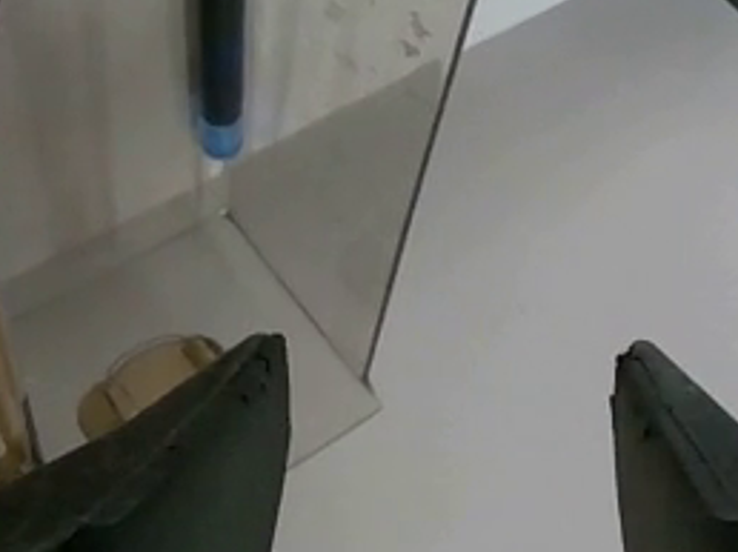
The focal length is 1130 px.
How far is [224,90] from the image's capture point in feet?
0.764

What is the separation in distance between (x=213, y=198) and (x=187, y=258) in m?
0.017

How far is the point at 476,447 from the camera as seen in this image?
315 mm

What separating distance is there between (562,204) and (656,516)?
263 mm

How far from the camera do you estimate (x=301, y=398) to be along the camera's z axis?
27.1 cm

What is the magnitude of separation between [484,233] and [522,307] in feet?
0.092

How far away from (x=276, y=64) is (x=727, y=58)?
9.48 inches

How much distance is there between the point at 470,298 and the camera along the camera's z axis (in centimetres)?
34.0

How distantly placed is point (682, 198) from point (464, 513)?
0.450 ft

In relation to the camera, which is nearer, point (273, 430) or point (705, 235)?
point (273, 430)

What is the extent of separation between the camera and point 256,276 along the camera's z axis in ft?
0.944

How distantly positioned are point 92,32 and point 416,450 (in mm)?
152

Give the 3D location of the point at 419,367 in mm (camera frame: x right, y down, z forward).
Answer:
(15, 26, 325)

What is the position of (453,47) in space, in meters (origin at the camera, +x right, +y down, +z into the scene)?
(0.013, -0.036, 0.172)

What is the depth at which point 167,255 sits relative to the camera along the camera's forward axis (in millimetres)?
286

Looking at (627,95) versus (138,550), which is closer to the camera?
(138,550)

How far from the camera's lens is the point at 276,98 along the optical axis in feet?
0.775

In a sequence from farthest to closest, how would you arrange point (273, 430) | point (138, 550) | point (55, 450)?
point (55, 450), point (273, 430), point (138, 550)

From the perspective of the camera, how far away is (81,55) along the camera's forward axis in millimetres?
211

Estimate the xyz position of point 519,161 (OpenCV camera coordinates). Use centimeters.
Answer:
(5.0, -3.8, 37.0)

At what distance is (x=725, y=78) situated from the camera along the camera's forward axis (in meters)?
0.404

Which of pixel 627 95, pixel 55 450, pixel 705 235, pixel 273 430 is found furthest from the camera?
pixel 627 95

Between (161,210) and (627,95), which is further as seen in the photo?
(627,95)
